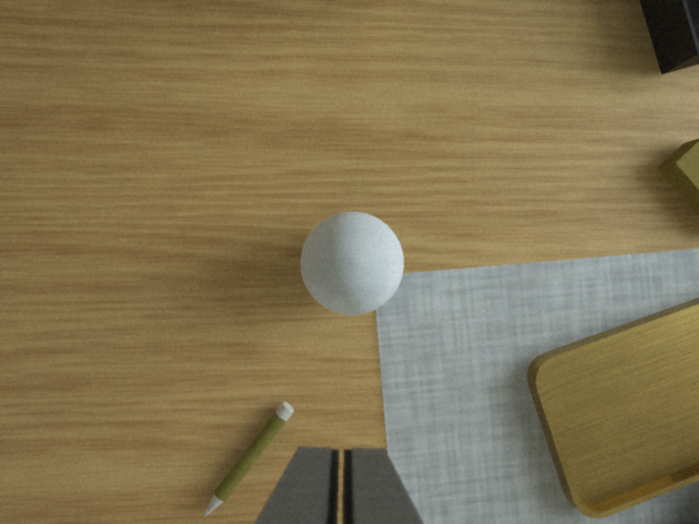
Q1. How far does the camera sit from the tray at pixel (623, 411), in inches?
A1. about 13.6 inches

Q2. the pen at pixel (250, 455) or the ball at pixel (352, 263) nearer to camera
A2. the ball

Q3. How far off is the spot at (636, 252) from whoever took this picture, in inches?
A3. about 13.8 inches

Q4. distance from the spot at (348, 427) to the tray at pixel (623, 411), in inches?
A4. about 8.0 inches

Q5. distance from camera to the spot at (78, 12), in inches?
A5. about 12.8 inches

Q6. From this vantage point, how far off is the spot at (166, 414), in inches?
A6. about 12.8 inches

